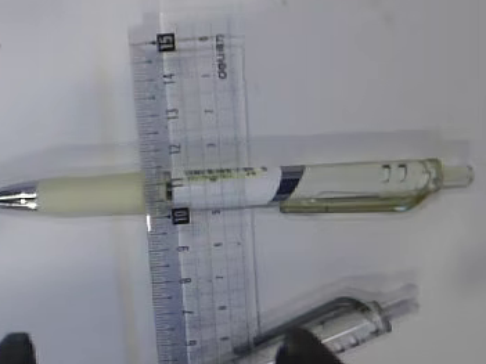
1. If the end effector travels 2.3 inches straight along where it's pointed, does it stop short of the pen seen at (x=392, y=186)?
yes
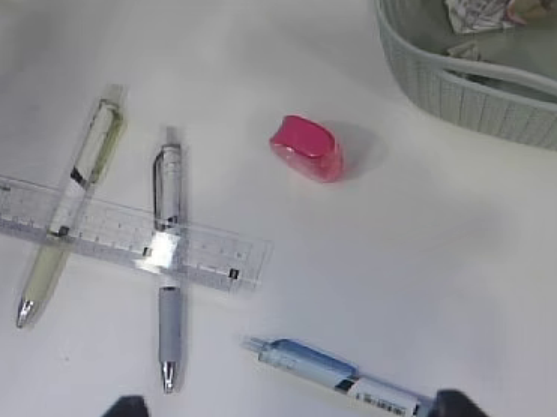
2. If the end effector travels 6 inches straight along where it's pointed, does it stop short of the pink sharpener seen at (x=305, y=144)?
yes
